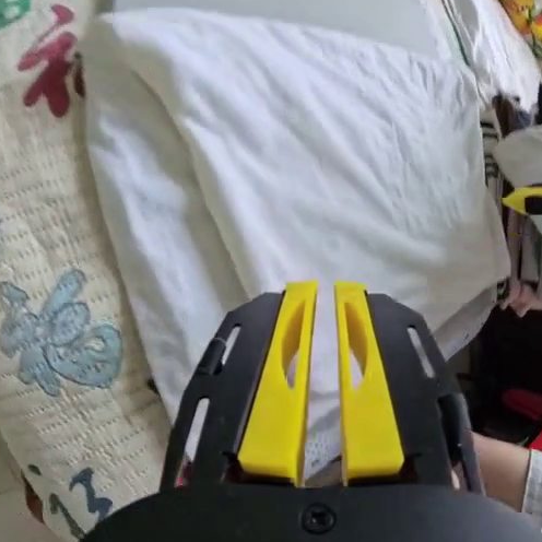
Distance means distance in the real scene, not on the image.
The direct distance between point 398,102 and point 532,55 works out to 1309 mm.
The camera is separated from point 295,305 by 108 mm.
In this image, the depth of point 532,55 is roughly 791 mm.
Point 398,102 sits 288 mm from the camera.
Looking at point 322,95 and point 369,396, the camera sits closer to point 369,396.
The image puts point 185,260 at a depth of 190 mm.
